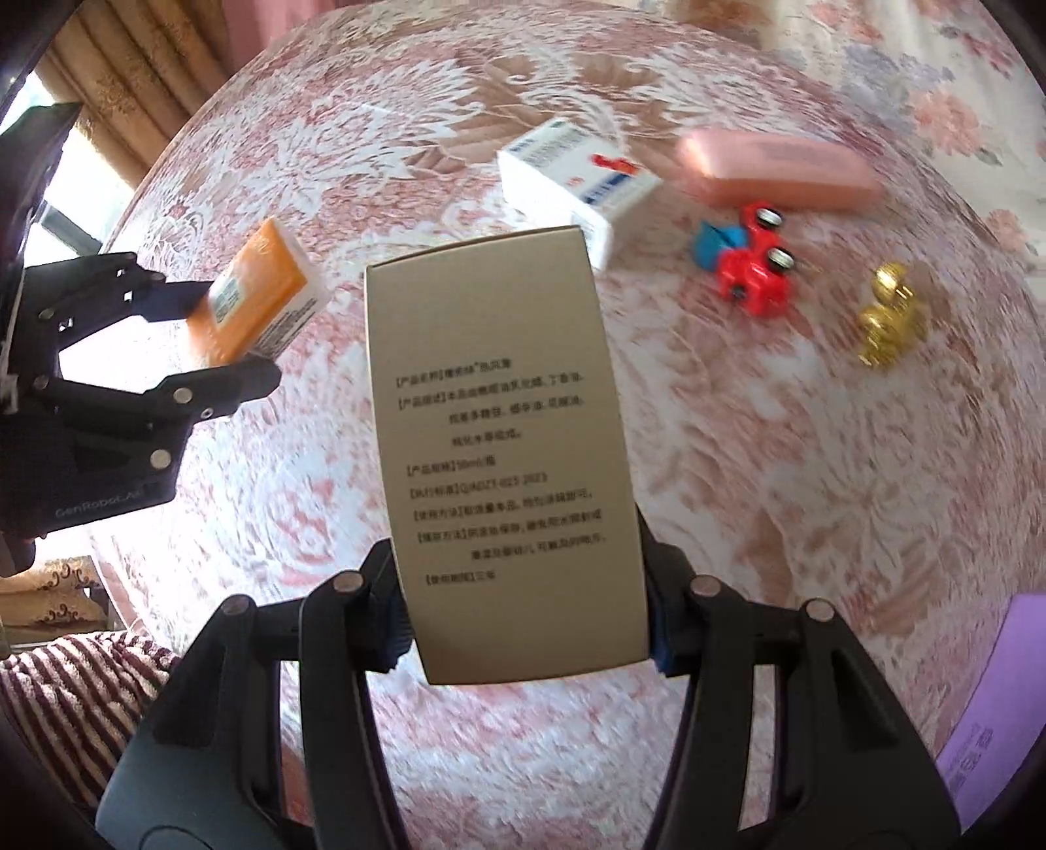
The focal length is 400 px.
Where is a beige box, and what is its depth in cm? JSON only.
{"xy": [491, 376], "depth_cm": 8.0}
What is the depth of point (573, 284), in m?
0.082
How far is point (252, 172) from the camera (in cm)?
24.9
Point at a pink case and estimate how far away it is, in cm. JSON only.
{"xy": [727, 167], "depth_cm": 17.8}
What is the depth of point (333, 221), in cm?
22.0
